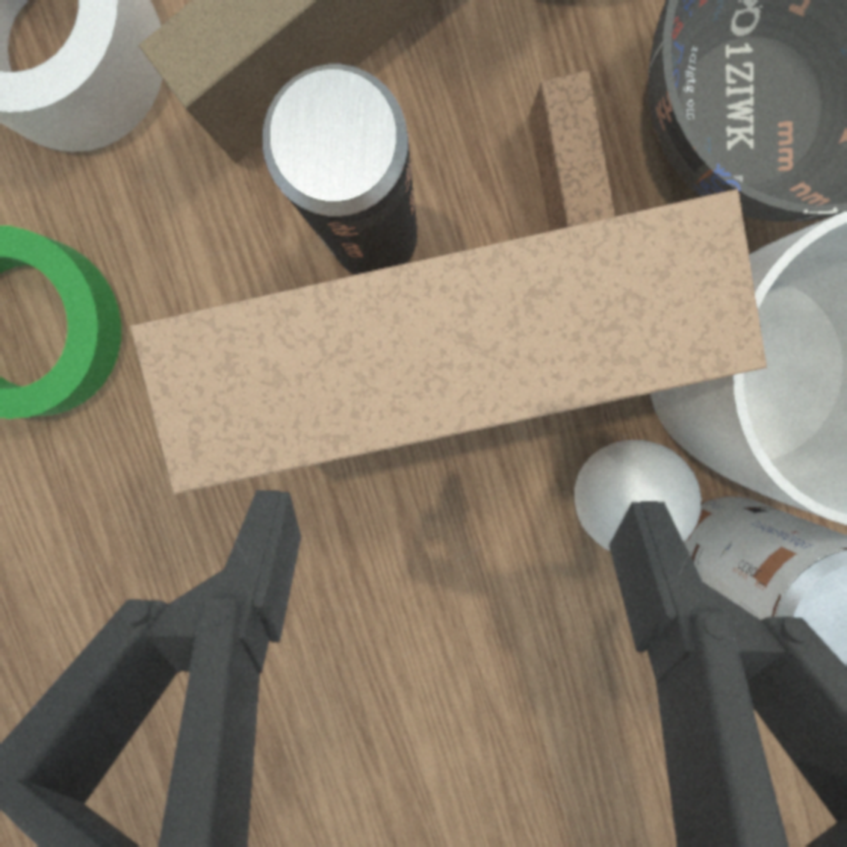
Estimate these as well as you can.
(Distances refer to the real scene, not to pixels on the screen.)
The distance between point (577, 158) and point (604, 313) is 5.8 in.
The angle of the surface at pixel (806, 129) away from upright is 90°.
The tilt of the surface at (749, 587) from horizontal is 90°.
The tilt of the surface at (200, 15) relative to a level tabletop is 0°.
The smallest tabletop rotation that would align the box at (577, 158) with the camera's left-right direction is 78°.
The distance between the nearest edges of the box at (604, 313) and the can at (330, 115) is 1.0 in.
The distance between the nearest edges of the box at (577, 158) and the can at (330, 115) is 3.1 in.
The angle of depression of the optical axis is 85°.
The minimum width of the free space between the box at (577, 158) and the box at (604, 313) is 0.2 in.
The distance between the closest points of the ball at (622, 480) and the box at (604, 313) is 1.4 in.
